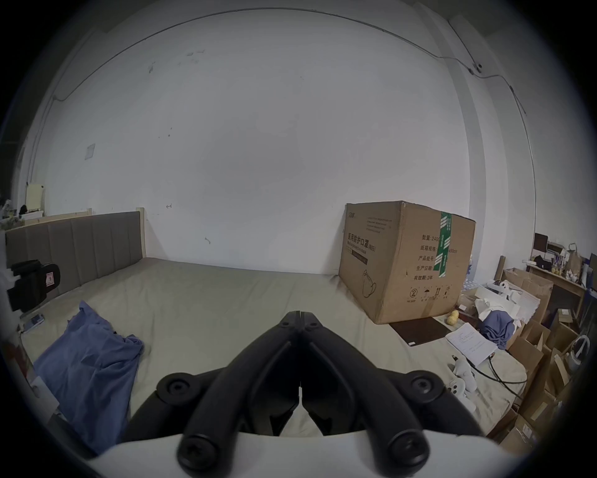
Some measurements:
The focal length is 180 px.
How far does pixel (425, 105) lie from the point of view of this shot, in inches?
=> ~41.0 inches
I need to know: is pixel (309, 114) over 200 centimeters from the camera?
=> no
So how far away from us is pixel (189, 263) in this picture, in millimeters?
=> ~1093 millimeters
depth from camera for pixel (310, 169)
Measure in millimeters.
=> ~1102 millimeters
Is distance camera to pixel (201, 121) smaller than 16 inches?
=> no
